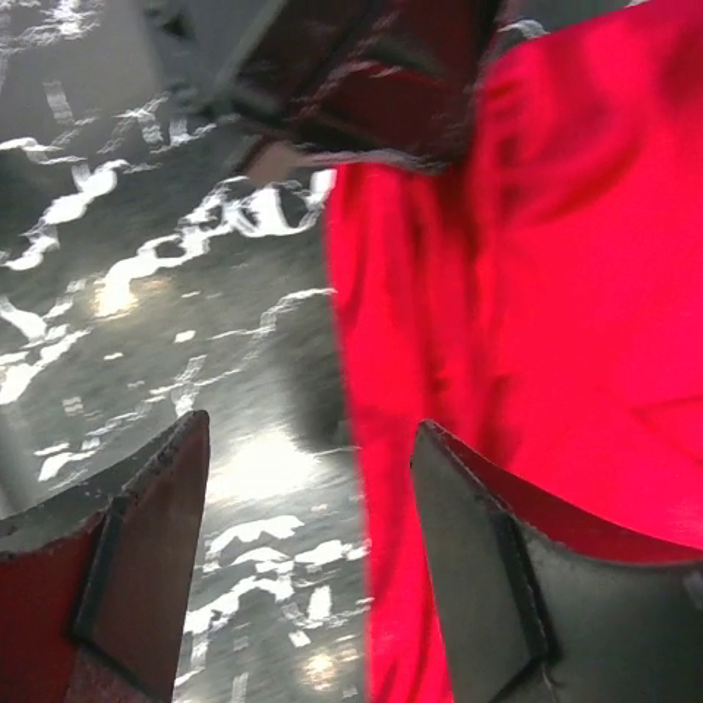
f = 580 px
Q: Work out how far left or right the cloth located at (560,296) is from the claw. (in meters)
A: 0.081 m to the right to line up with the cloth located at (560,296).
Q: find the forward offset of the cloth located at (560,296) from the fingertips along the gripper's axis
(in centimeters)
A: Still 4.9 cm.
